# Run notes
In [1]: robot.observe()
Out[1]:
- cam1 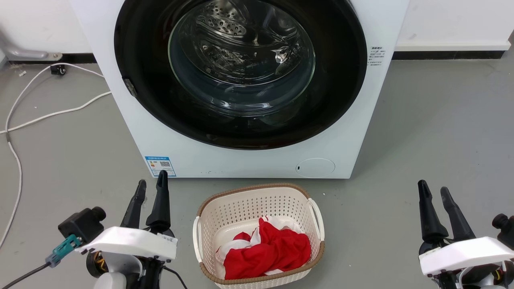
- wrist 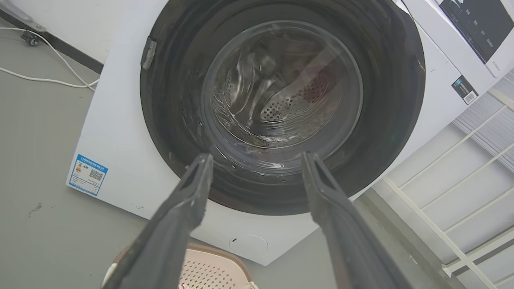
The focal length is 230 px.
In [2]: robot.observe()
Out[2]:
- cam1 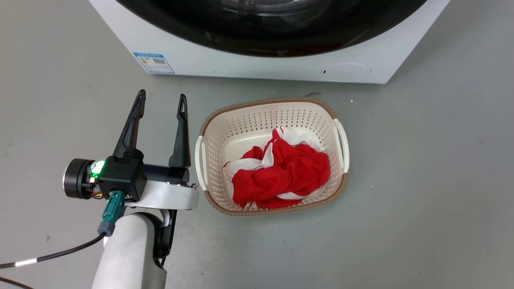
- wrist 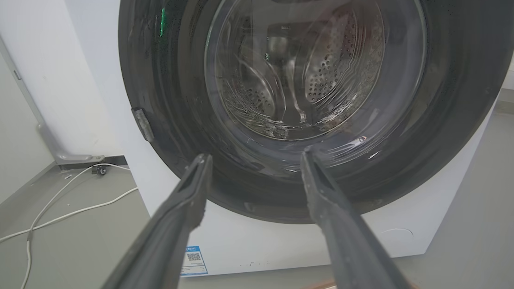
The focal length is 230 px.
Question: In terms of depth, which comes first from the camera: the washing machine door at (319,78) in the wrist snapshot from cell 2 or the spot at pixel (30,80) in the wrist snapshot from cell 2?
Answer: the washing machine door at (319,78) in the wrist snapshot from cell 2

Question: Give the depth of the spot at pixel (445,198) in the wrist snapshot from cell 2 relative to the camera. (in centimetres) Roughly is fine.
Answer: 44 cm

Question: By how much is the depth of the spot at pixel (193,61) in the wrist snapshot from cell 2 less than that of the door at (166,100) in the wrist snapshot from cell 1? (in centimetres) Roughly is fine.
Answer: 10 cm

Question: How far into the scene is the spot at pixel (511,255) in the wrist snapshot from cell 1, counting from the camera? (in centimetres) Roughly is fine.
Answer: 132 cm

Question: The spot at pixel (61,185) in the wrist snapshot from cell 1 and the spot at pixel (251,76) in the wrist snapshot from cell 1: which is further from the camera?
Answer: the spot at pixel (61,185) in the wrist snapshot from cell 1

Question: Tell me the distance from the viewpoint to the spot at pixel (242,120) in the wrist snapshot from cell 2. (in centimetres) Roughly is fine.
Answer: 37 cm

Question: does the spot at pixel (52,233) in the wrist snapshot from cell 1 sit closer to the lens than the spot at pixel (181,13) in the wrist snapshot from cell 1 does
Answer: no

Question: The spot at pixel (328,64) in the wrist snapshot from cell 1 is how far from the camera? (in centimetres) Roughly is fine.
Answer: 42 cm

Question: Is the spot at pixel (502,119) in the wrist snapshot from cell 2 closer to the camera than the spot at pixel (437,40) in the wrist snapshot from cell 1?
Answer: no

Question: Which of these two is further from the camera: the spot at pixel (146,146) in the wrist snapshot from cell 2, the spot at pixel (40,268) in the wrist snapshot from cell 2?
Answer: the spot at pixel (40,268) in the wrist snapshot from cell 2

